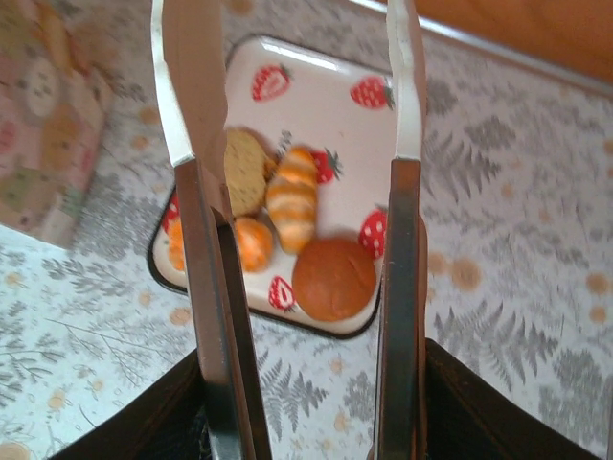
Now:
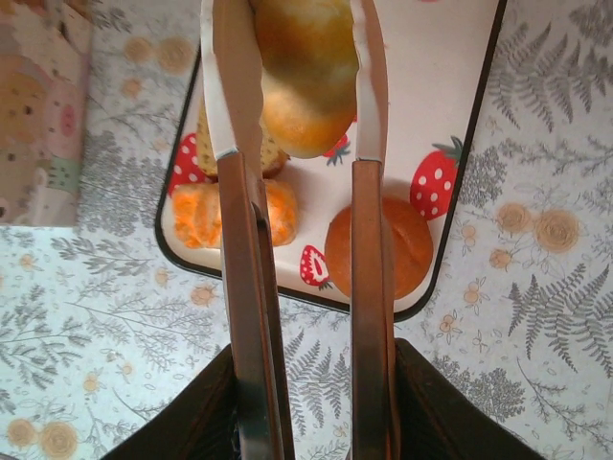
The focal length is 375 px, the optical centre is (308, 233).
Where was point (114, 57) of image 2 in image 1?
[128, 119]
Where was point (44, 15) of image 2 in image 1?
[87, 81]
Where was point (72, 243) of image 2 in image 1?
[63, 265]
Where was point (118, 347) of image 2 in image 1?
[91, 363]
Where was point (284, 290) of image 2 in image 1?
[255, 311]
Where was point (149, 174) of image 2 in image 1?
[146, 211]
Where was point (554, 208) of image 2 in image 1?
[462, 258]
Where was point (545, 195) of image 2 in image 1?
[456, 248]
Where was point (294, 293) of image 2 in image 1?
[263, 314]
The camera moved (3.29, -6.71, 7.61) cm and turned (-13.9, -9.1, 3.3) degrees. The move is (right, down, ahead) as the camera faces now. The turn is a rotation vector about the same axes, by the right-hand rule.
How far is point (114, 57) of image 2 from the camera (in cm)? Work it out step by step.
Match in image 1: (128, 119)
Lens distortion: small
With the camera's turn undone = (128, 119) rotated by (13.9, 9.1, -3.3) degrees = (173, 31)
Parallax in x = 173 - 114 = 59 px
Pixels from centre = 173 - 308 = -135 px
Depth = (focal length * move right - pixels from centre * move ahead) / parallax = (375 * 3.29 - (-135) * 7.61) / 59 = (1233.75 - (-1027.35)) / 59 = 2261.1 / 59 = 38.3 cm
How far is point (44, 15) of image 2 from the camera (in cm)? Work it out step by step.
Match in image 1: (87, 81)
Lens distortion: small
With the camera's turn undone = (87, 81) rotated by (13.9, 9.1, -3.3) degrees = (127, -7)
Parallax in x = 127 - 44 = 83 px
Pixels from centre = 127 - 308 = -181 px
Depth = (focal length * move right - pixels from centre * move ahead) / parallax = (375 * 3.29 - (-181) * 7.61) / 83 = (1233.75 - (-1377.41)) / 83 = 2611.16 / 83 = 31.5 cm
